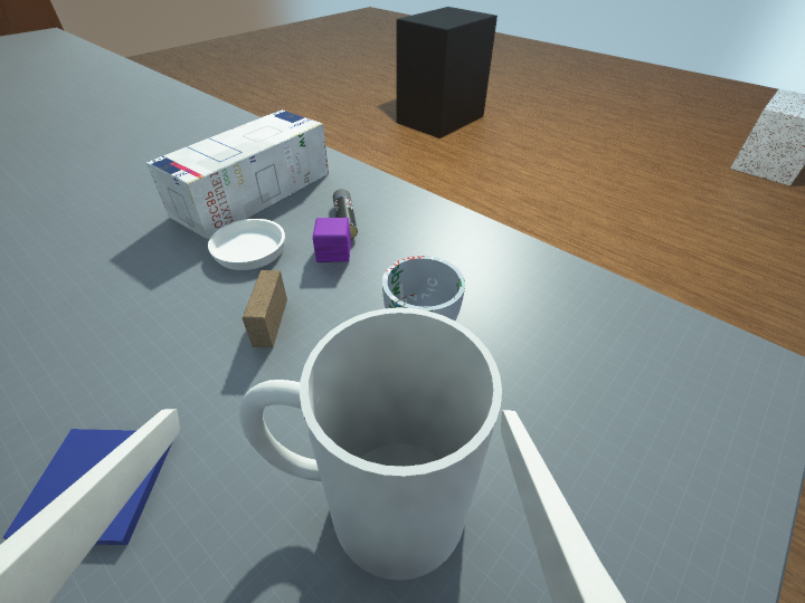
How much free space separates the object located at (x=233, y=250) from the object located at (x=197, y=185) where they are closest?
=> Around 0.4 inches
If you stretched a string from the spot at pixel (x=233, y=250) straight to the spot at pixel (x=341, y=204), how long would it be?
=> Around 4.3 inches
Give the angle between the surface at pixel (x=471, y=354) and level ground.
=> Around 90 degrees
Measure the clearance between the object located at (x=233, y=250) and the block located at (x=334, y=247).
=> Around 1.2 inches
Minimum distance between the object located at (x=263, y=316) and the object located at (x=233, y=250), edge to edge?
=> Around 1.6 inches
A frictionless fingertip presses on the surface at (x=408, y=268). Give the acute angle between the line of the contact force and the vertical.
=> Around 88 degrees
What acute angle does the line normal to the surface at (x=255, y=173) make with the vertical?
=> Around 90 degrees
